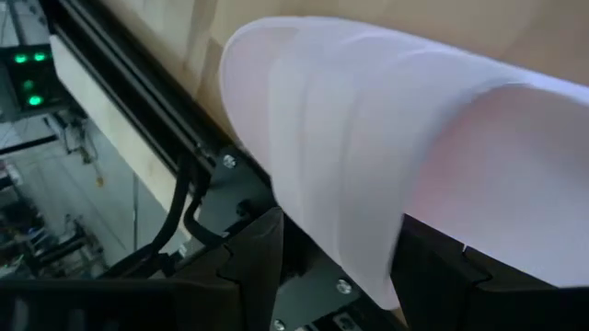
[request] the surface at column 2, row 233 or the surface at column 220, row 15 nearer to camera
[reply] Going with the surface at column 220, row 15.
[request] the surface at column 197, row 43 or the surface at column 49, row 136 nearer to camera
[reply] Going with the surface at column 197, row 43.
[request] the surface at column 70, row 245 or the surface at column 207, row 198 nearer to camera
[reply] Going with the surface at column 207, row 198.
